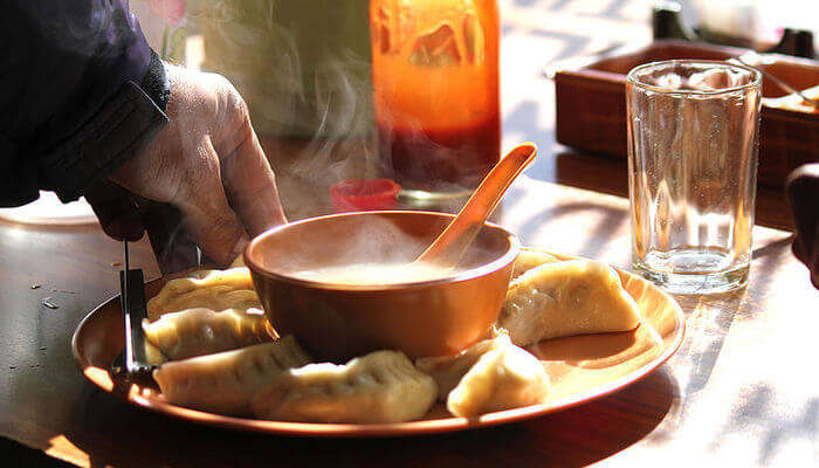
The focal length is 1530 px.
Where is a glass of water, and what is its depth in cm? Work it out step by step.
Position in the image: (692, 172)
Edges: (692, 62), (694, 291)
Size in the image = sqrt((694 - 692)^2 + (291 - 62)^2) = 229 px
Actual size: about 11.3 cm
Distance = focal length * actual size / size in the image = 1530 * 11.3 / 229 = 75.5 cm
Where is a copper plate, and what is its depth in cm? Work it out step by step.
Position in the image: (558, 358)
Edges: (95, 382), (675, 349)
Size in the image = sqrt((675 - 95)^2 + (382 - 349)^2) = 581 px
Actual size: about 24.3 cm
Distance = focal length * actual size / size in the image = 1530 * 24.3 / 581 = 64.0 cm
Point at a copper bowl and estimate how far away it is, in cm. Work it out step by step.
Position in the image: (378, 304)
Edges: (254, 279), (504, 290)
Size in the image = sqrt((504 - 254)^2 + (290 - 279)^2) = 250 px
Actual size: about 10.1 cm
Distance = focal length * actual size / size in the image = 1530 * 10.1 / 250 = 61.8 cm
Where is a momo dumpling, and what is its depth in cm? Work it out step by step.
Position in the image: (349, 391)
Edges: (253, 403), (433, 384)
Size in the image = sqrt((433 - 253)^2 + (403 - 384)^2) = 181 px
Actual size: about 6.9 cm
Distance = focal length * actual size / size in the image = 1530 * 6.9 / 181 = 58.3 cm
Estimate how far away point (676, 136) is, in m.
0.749
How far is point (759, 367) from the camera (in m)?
0.651
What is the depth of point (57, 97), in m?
0.694
